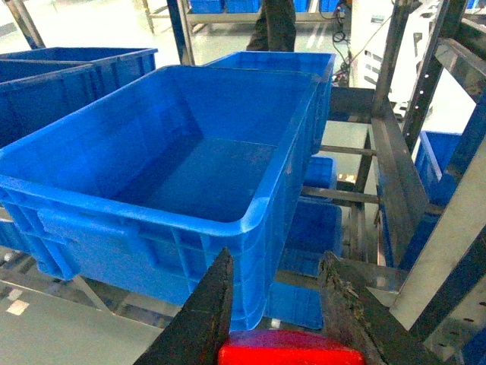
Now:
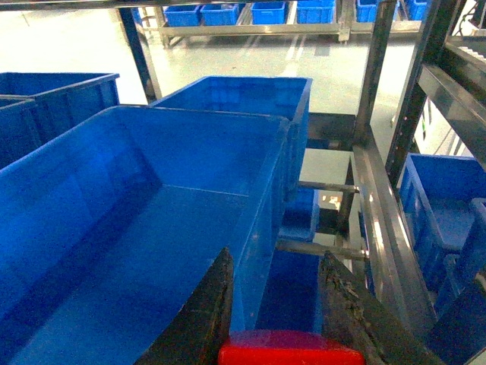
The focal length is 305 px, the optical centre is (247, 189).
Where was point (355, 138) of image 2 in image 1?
[374, 110]
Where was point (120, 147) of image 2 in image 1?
[170, 100]
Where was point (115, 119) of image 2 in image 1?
[168, 75]
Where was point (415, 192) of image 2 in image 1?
[429, 164]
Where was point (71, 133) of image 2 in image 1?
[137, 81]
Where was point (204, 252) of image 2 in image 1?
[243, 184]
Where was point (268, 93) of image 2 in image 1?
[294, 68]
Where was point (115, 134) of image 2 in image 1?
[167, 88]
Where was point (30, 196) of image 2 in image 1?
[109, 127]
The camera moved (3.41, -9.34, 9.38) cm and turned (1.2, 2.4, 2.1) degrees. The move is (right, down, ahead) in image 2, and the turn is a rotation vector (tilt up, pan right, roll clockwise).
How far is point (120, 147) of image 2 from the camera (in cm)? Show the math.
Same point in image 1: (170, 100)
Lens distortion: small
With the camera's turn undone = (170, 100) rotated by (-1.2, -2.4, -2.1) degrees = (154, 109)
Disparity in y = 109 − 147 = -38 px
Pixels from centre = 109 − 189 = -80 px
Depth = (focal length × move down − pixels from centre × move ahead) ÷ disparity = (305 × (-9.34) − (-80) × 9.38) ÷ (-38) = (-2848.7 − (-750.4)) ÷ (-38) = -2098.3 ÷ (-38) = 55.2 cm
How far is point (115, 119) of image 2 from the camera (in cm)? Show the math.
Same point in image 1: (168, 75)
Lens distortion: small
With the camera's turn undone = (168, 75) rotated by (-1.2, -2.4, -2.1) degrees = (151, 84)
Disparity in x = 151 − 115 = 36 px
Pixels from centre = 151 − 247 = -96 px
Depth = (focal length × move right − pixels from centre × move ahead) ÷ disparity = (305 × 3.41 − (-96) × 9.38) ÷ 36 = (1040.05 − (-900.48)) ÷ 36 = 1940.53 ÷ 36 = 53.9 cm
